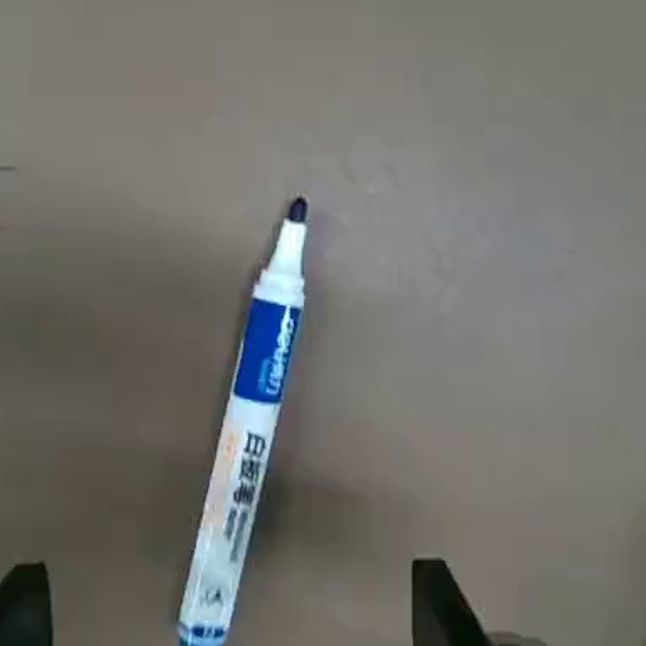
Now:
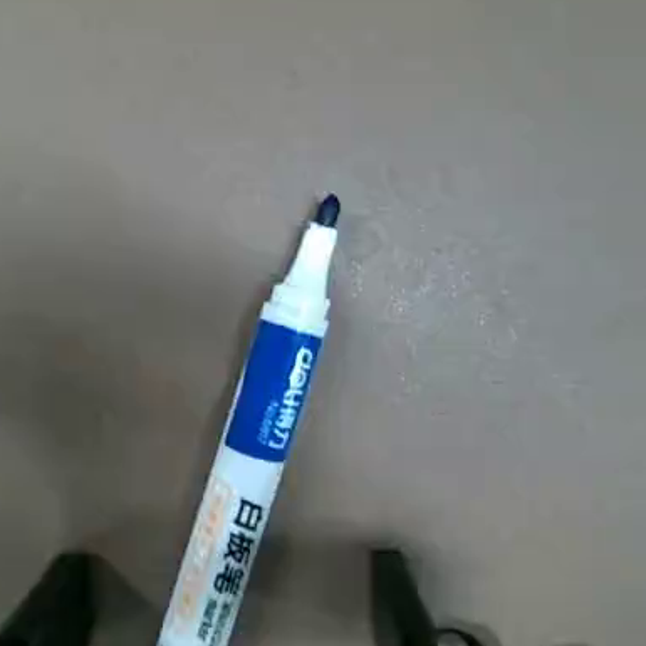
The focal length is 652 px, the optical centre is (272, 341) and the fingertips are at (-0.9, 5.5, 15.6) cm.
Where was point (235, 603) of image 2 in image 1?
[251, 511]
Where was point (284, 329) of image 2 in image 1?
[271, 304]
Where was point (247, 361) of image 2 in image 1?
[245, 329]
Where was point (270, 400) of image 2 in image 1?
[265, 358]
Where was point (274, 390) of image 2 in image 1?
[267, 350]
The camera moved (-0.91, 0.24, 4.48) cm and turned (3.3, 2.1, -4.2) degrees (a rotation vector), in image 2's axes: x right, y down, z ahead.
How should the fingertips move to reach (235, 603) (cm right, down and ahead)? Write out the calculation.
In image 1: (251, 511)
Lens distortion: small
Without the rotation = (251, 511) rotated by (-3.3, -2.1, 4.2) degrees = (212, 549)
Shift in y = 549 − 603 = -54 px
Pixels from centre = 549 − 341 = 208 px
Depth = (focal length × move down − pixels from centre × move ahead) ÷ shift = (652 × 0.24 − 208 × 4.48) ÷ (-54) = (156.48 − 931.84) ÷ (-54) = -775.36 ÷ (-54) = 14.4 cm
Right of the camera = (x − centre x) × depth ÷ focal length = (235 − 272) × 14.4 ÷ 652 = -0.8 cm
Down from the camera = (y − centre y) × depth ÷ focal length = (603 − 341) × 14.4 ÷ 652 = 5.8 cm
Offset = (right, down, depth) − fingertips = (-0.8, 5.8, 14.4) − (-0.9, 5.5, 15.6) = (0.1, 0.3, -1.2) cm
Between the fingers? yes
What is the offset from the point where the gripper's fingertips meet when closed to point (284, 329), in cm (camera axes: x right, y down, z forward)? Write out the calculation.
In image 1: (271, 304)
Lens distortion: small
Without the rotation = (271, 304) rotated by (-3.3, -2.1, 4.2) degrees = (248, 341)
Shift in x = 248 − 284 = -36 px
Pixels from centre = 248 − 272 = -24 px
Depth = (focal length × move right − pixels from centre × move ahead) ÷ shift = (652 × (-0.91) − (-24) × 4.48) ÷ (-36) = (-593.32 − (-107.52)) ÷ (-36) = -485.8 ÷ (-36) = 13.5 cm
Right of the camera = (x − centre x) × depth ÷ focal length = (284 − 272) × 13.5 ÷ 652 = 0.2 cm
Down from the camera = (y − centre y) × depth ÷ focal length = (329 − 341) × 13.5 ÷ 652 = -0.2 cm
Offset = (right, down, depth) − fingertips = (0.2, -0.2, 13.5) − (-0.9, 5.5, 15.6) = (1.1, -5.7, -2.1) cm
Between the fingers? no
